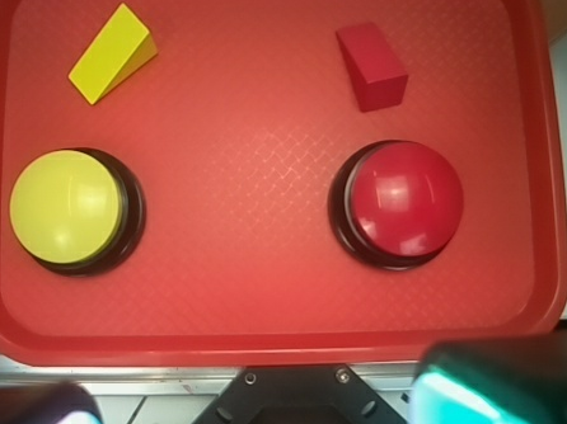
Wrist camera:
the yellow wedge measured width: 3.4 centimeters
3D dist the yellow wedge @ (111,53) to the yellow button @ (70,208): 11.4 centimeters
